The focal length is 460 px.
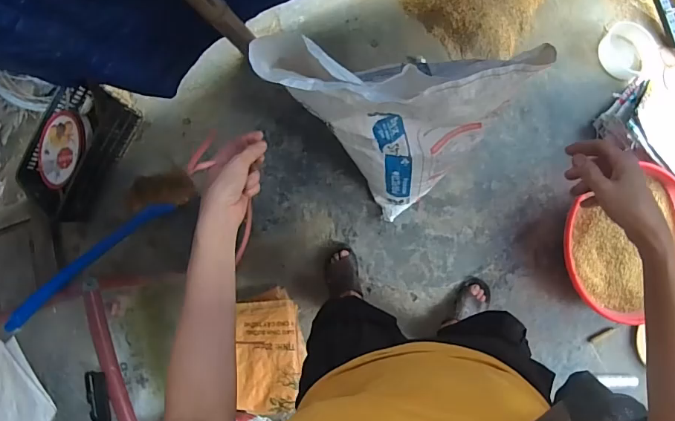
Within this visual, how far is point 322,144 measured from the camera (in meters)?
1.364

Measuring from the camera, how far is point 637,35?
118.7 cm

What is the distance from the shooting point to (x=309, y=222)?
1327 millimetres

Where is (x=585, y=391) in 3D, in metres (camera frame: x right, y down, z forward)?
(0.267, 0.196, 0.417)

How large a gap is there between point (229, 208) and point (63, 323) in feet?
2.038

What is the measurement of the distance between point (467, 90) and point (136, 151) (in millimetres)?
1220

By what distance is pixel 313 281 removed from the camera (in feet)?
4.336

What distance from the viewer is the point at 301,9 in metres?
1.365

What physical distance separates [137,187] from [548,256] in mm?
1333

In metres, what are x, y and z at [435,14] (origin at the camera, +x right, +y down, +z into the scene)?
(0.275, -0.608, 1.289)

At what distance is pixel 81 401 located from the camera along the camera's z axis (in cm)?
78.3

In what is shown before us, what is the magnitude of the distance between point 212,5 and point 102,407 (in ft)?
3.155

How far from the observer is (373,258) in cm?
128.2

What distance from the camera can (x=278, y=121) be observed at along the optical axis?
4.527 feet

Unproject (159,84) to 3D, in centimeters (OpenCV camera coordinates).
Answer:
(-52.4, -36.9, 122.4)

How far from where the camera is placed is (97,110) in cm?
130.7
